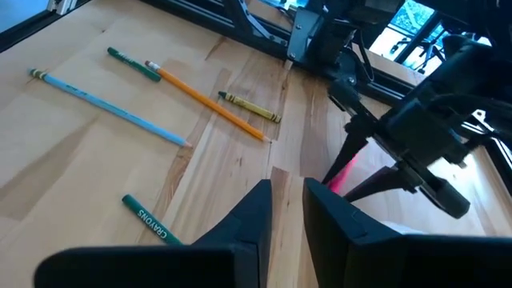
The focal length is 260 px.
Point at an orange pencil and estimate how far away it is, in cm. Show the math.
Pixel: (207, 102)
Endpoints: (145, 61), (269, 141)
Span in pixels = sqrt((269 - 145)^2 + (141 - 61)^2) = 148 px
Physical span: about 18.5 cm
Distance from the camera = focal length * physical span / span in pixels = 260 * 18.5 / 148 = 32.5 cm
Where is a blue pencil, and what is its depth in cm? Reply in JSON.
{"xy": [108, 108], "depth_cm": 27.0}
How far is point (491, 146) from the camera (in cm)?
47.5
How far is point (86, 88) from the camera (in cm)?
28.0
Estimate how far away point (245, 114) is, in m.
0.336
